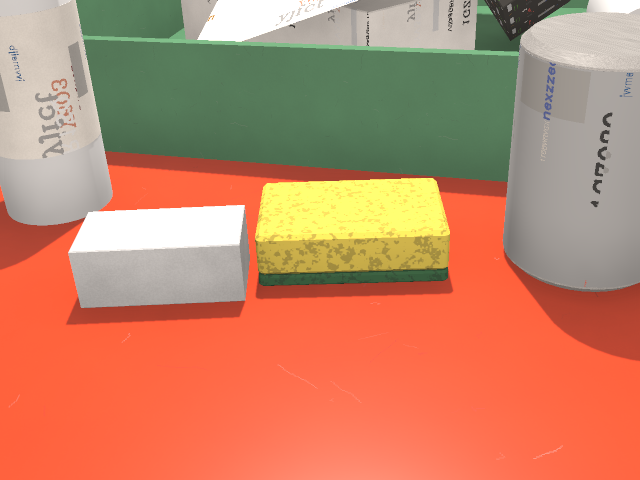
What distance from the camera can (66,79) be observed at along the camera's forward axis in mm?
409

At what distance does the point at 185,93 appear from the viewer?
0.488 m

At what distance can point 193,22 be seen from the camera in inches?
26.99

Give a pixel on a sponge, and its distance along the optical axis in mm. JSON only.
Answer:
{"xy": [352, 232], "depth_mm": 363}

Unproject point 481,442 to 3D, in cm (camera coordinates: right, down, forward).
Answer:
(5.8, 7.3, 28.4)

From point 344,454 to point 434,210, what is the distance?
0.460 feet

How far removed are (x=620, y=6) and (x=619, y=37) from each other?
0.802 feet

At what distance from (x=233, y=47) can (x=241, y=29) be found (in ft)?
0.339

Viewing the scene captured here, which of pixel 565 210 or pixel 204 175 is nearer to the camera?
pixel 565 210

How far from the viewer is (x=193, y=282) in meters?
0.361

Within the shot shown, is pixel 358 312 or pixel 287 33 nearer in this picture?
pixel 358 312

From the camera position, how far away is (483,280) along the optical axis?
14.70 inches

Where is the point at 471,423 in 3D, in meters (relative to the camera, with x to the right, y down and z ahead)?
(0.056, 0.068, 0.292)

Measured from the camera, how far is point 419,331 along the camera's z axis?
1.120ft

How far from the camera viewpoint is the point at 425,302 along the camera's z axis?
0.360 meters

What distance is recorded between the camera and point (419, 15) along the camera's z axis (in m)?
0.530

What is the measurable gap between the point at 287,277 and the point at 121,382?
9.3cm

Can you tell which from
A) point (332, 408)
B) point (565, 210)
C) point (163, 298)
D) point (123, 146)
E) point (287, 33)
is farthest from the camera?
point (287, 33)
